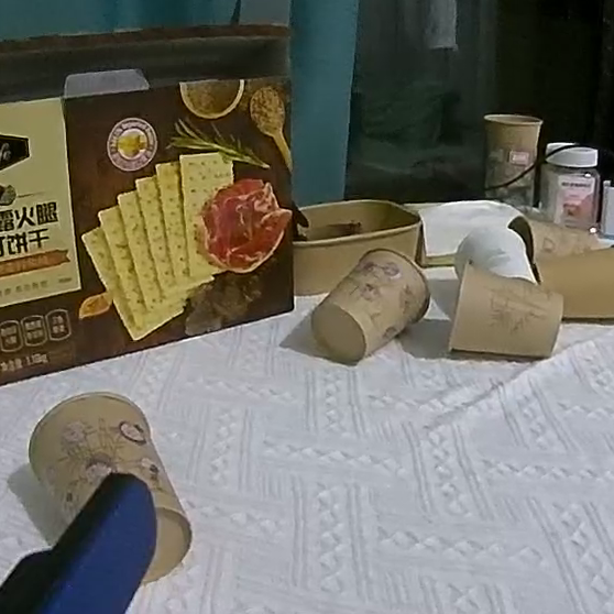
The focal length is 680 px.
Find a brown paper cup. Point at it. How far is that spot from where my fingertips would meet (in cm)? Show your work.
Where the fingertips would meet: pixel (403, 469), depth ≈ 13.1 cm
Brown paper cup: pixel (377, 299), depth ≈ 52.2 cm
Ahead = object depth - fingertip depth = 52.2 - 13.1 = 39.1 cm
Right of the fingertips ≈ -2.1 cm
Down from the fingertips ≈ -2.9 cm
Straight-line distance = √(ahead² + right² + down²) = √(39.1² + (-2.1)² + (-2.9)²) = 39.3 cm
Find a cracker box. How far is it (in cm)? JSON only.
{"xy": [90, 190], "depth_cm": 46.4}
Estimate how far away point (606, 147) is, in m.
1.290
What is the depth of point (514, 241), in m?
0.635
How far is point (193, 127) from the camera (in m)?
0.504
